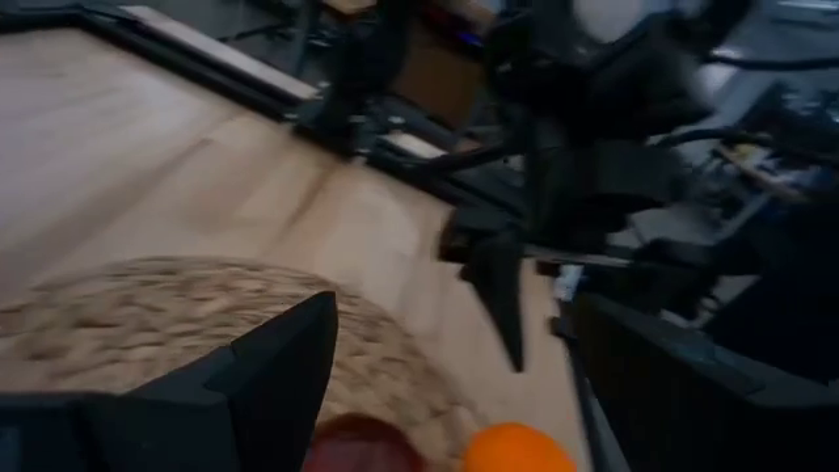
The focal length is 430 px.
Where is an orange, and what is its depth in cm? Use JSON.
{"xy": [511, 447], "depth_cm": 24.9}
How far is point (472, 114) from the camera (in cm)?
235.3
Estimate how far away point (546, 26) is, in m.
0.318
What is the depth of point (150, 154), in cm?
43.0
